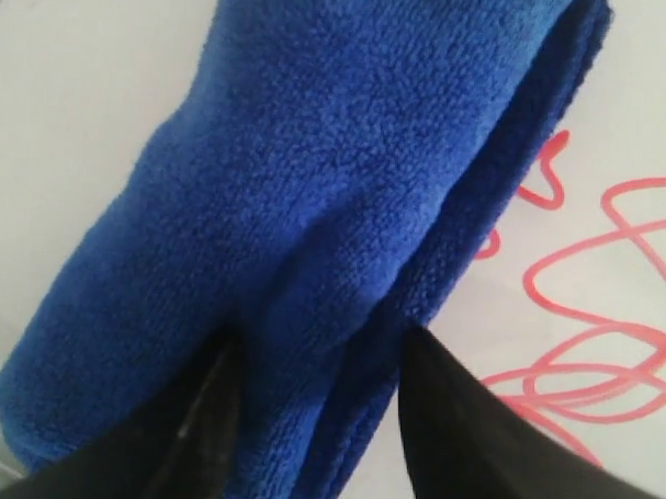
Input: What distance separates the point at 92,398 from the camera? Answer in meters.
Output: 0.111m
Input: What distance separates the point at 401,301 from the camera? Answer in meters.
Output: 0.118m
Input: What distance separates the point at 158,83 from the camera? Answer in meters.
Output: 0.141m
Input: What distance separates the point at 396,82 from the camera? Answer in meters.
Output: 0.099m
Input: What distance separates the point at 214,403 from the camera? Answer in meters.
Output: 0.093m
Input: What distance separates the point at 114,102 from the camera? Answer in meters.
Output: 0.143m
